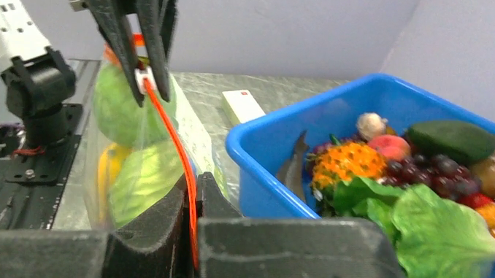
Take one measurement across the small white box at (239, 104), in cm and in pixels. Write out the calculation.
Real size ≈ 6.4 cm
Edge pixels: (225, 110), (255, 99)
Size in the image = sqrt((255 - 225)^2 + (110 - 99)^2) = 32 px
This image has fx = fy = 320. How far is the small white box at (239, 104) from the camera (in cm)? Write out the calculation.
Depth = focal length * real size / size in the image = 320 * 6.4 / 32 = 64.0 cm
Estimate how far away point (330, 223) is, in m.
0.04
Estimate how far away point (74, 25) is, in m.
0.70
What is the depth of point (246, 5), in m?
0.70
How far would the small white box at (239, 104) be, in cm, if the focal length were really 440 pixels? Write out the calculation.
Depth = focal length * real size / size in the image = 440 * 6.4 / 32 = 88.0 cm
